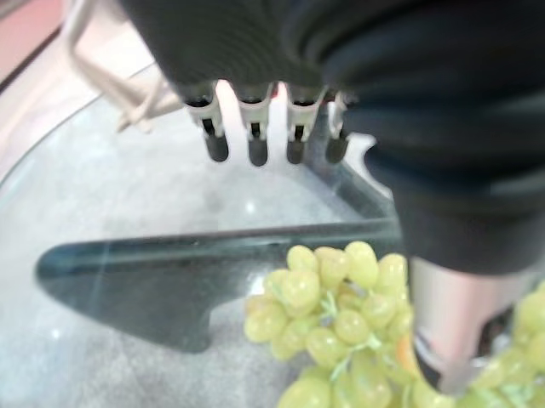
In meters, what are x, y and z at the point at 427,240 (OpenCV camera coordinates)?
(0.033, 0.005, 0.058)

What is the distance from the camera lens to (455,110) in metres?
0.048

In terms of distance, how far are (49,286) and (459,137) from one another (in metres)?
0.323

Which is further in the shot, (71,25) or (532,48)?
(71,25)

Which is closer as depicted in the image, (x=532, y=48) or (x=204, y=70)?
(x=532, y=48)

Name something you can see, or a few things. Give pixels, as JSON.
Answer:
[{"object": "grapes", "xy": [339, 320]}]

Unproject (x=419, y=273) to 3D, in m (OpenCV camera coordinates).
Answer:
(0.034, 0.013, 0.064)

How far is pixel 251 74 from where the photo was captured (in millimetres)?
72

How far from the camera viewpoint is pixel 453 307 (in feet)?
0.196

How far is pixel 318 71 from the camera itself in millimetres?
68

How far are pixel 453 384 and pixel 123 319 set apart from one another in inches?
9.37

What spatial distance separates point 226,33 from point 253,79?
0.016 metres

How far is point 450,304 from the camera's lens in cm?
6.0

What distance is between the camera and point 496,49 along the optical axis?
0.136 ft

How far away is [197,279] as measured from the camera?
9.20 inches

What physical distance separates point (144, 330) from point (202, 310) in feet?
0.161

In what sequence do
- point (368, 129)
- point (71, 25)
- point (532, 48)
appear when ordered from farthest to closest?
point (71, 25) → point (368, 129) → point (532, 48)

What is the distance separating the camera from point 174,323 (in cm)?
21.7
